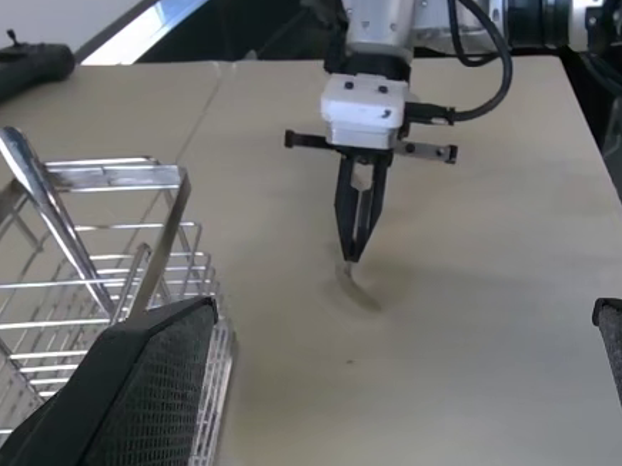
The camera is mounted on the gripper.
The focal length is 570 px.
Between the surface at column 343, row 157 and the surface at column 401, row 376, what's the distance, in inches?
5.5 in
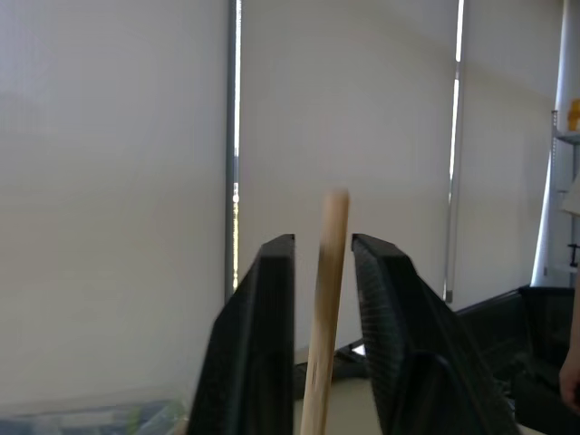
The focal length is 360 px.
Between the surface at column 333, row 230 and the surface at column 220, row 170, what's the distance, in inches?
31.3 in
